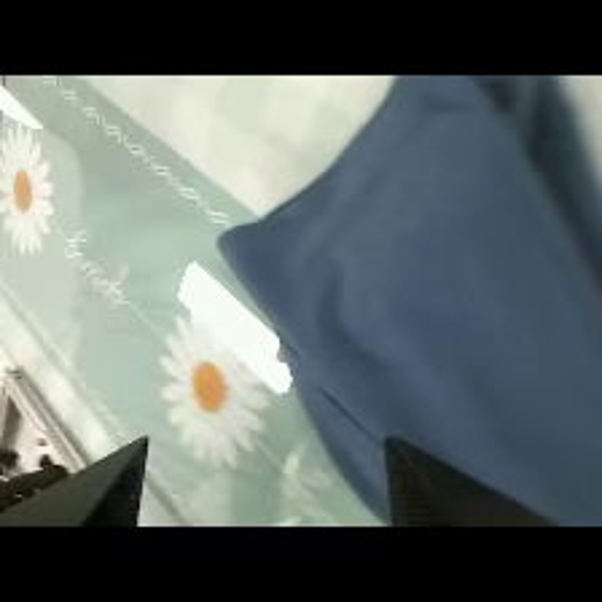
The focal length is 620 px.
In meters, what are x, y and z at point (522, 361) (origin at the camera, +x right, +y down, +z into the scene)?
(0.121, 0.013, 0.286)

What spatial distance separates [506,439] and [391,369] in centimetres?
6.9

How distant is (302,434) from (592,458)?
0.575 ft

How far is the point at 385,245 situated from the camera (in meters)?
0.326

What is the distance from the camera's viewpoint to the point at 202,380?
1.529 ft

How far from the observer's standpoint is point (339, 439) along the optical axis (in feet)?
1.217

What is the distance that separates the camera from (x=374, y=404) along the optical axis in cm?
34.9

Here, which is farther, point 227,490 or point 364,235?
point 227,490

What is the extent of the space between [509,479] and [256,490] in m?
0.194

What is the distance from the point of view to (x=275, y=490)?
0.431m

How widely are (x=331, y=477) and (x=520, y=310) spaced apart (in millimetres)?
165

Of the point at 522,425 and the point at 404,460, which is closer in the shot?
the point at 404,460

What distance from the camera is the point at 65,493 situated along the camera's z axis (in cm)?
14.7

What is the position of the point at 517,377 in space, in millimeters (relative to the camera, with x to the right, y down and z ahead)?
(120, 20, 290)

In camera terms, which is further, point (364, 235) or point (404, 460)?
point (364, 235)

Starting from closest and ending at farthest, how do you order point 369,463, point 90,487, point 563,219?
point 90,487 < point 563,219 < point 369,463

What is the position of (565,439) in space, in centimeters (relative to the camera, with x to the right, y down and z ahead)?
(13.8, 4.8, 28.0)

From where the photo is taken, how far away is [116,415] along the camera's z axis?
568 millimetres

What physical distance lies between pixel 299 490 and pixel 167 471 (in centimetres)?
15.4

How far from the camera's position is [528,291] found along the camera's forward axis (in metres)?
0.278

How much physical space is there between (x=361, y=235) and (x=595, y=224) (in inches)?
4.57

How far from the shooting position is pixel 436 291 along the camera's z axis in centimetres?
30.9

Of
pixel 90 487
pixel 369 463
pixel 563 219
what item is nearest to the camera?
pixel 90 487
